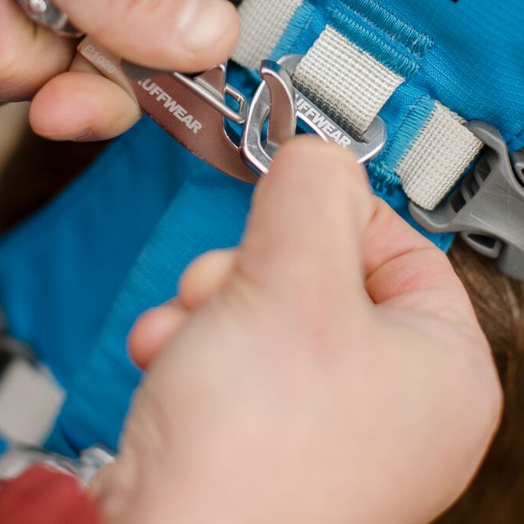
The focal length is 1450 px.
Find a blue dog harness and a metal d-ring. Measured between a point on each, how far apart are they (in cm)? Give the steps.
Blue dog harness: pixel (380, 32), depth ~ 38.1 cm
Metal d-ring: pixel (292, 112), depth ~ 37.7 cm
Gap across the image ~ 3.1 cm
Depth gap = 38.1 - 37.7 = 0.4 cm
Distance = sqrt(gap across the image**2 + depth gap**2) = sqrt(3.1**2 + 0.4**2) = 3.1 cm
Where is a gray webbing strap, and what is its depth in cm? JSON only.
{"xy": [428, 148], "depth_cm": 38.0}
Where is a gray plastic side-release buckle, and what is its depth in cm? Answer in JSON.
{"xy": [505, 213], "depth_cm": 38.4}
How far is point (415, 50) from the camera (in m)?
0.38
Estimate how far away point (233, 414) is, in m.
0.33
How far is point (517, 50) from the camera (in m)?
0.36
